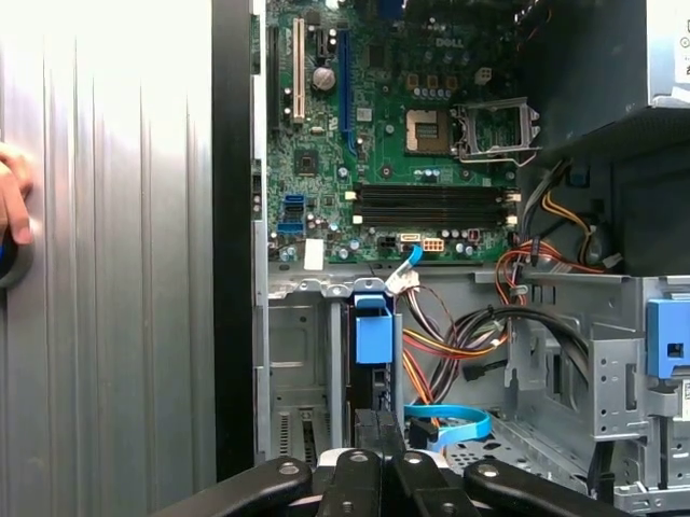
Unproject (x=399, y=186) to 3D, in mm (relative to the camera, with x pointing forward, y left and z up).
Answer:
(378, -48, 69)

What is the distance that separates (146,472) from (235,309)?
25.7 cm

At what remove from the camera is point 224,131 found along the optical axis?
0.21 metres

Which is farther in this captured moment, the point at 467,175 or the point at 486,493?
the point at 467,175

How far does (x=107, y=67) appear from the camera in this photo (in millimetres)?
370

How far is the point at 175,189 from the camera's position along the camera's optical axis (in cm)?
37.7

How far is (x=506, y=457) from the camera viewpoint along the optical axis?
0.32 metres

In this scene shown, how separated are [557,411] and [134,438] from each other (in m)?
0.36

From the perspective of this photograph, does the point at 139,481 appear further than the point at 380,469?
Yes

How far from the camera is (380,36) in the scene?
1.254ft

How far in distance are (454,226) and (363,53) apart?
0.577 ft

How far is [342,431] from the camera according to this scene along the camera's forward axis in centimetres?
24.0

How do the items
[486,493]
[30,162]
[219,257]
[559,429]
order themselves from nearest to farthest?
[486,493]
[219,257]
[559,429]
[30,162]

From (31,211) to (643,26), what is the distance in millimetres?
476

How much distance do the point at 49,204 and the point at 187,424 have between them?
0.23 metres

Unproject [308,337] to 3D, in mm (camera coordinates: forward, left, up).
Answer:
(389, 33, -67)

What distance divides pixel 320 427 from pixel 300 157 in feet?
0.74

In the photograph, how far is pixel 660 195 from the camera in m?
0.36

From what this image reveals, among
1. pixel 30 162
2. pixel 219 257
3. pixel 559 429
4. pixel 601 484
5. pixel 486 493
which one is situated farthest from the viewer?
pixel 30 162

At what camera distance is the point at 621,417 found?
0.830ft

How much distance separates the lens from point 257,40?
22.1cm

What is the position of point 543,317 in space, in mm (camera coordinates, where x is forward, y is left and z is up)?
(325, -152, -40)

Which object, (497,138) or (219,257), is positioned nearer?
(219,257)
